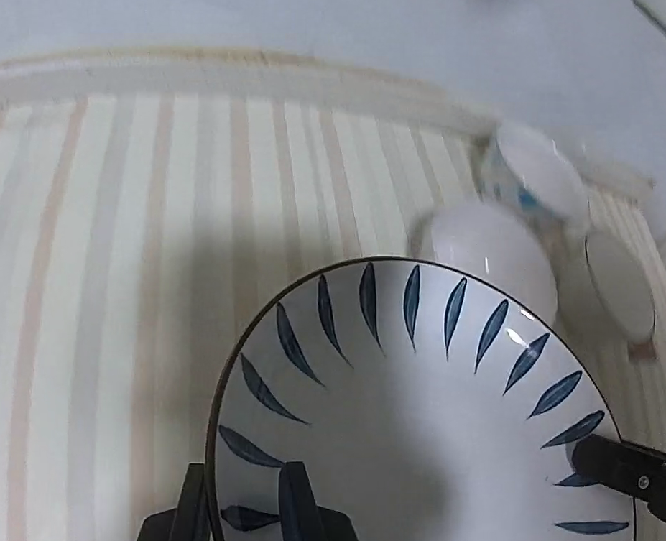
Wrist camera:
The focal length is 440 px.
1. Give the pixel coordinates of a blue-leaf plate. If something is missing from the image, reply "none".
x=419, y=447
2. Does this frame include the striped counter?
Yes.
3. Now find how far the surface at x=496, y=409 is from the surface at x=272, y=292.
17.1cm.
